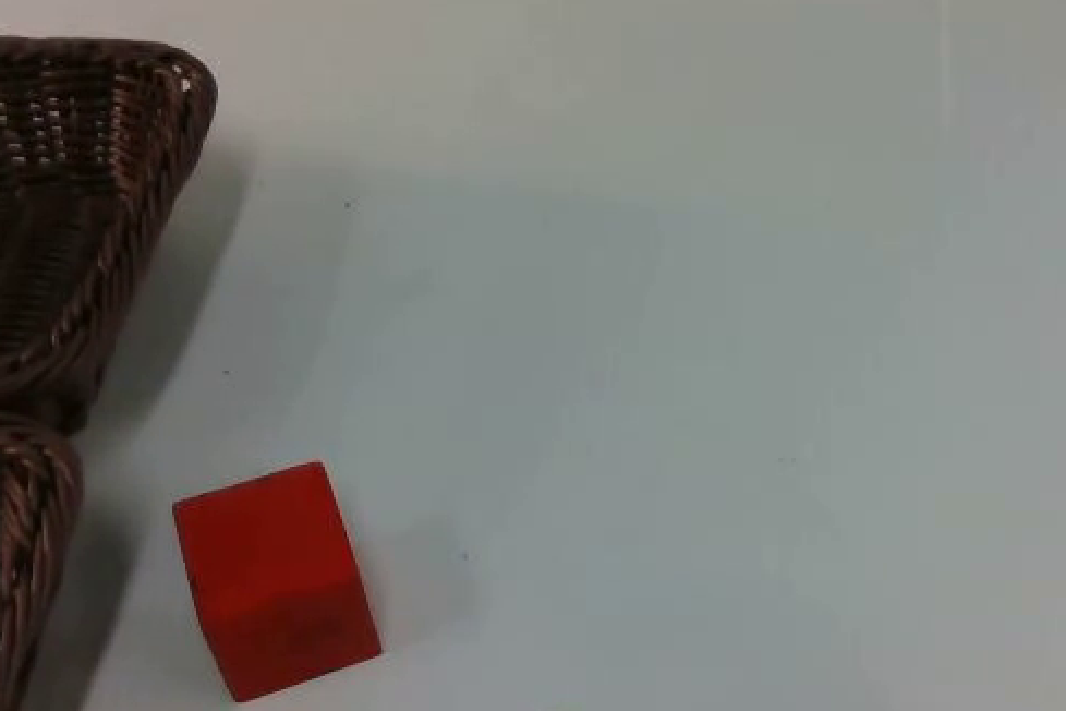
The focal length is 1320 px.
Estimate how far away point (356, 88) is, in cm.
64.0
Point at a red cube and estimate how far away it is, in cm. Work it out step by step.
Location: (277, 581)
Edges: (241, 482), (307, 680)
Apparent size = sqrt((307 - 241)^2 + (680 - 482)^2) = 209 px
True size: about 6.7 cm
Distance from the camera = focal length * true size / apparent size = 1320 * 6.7 / 209 = 42.3 cm
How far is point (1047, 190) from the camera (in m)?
0.59
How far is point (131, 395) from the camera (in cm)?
51.2
